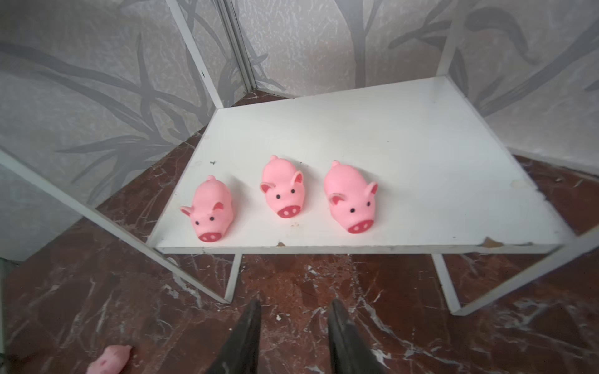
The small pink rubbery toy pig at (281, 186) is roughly 3.2 cm across.
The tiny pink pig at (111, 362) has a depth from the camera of 25.7 cm.
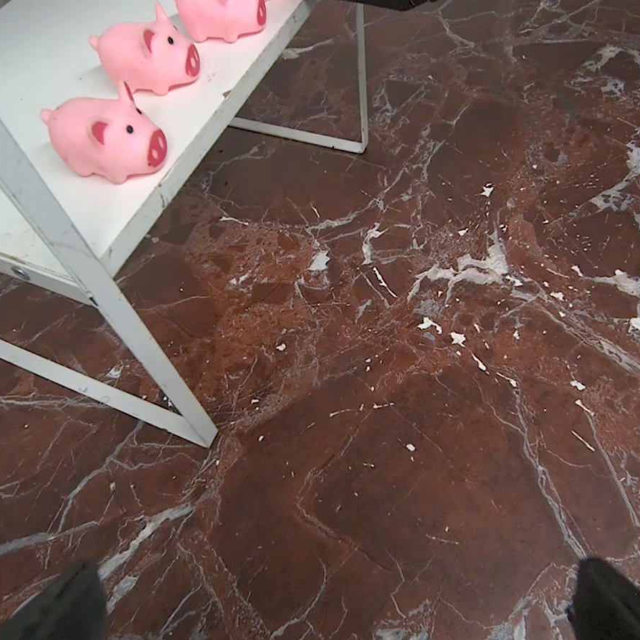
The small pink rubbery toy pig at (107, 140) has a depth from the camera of 19.6 cm.
